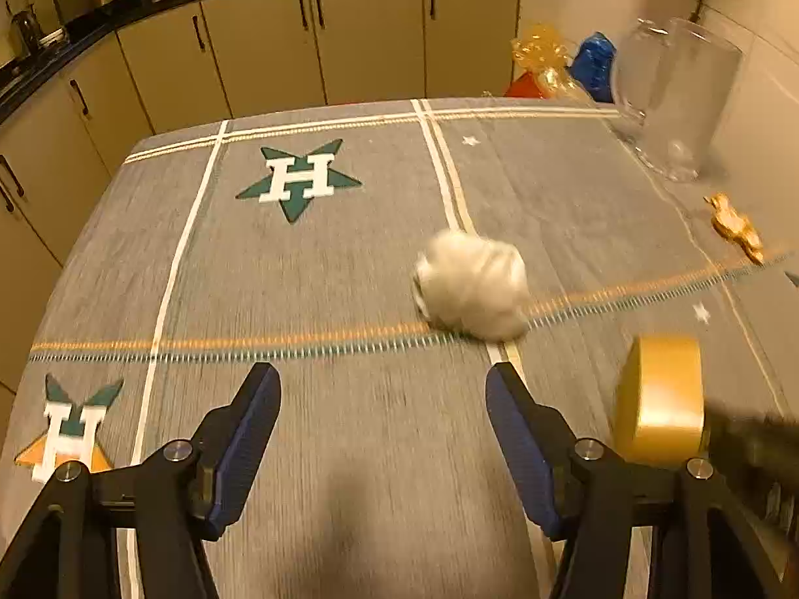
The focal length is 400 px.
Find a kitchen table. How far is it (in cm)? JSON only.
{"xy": [361, 432], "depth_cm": 19.2}
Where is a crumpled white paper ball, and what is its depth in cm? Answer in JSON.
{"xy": [472, 285], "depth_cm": 19.4}
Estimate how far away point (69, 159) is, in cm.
87.6
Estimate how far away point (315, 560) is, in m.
0.148
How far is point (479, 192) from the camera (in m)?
0.306
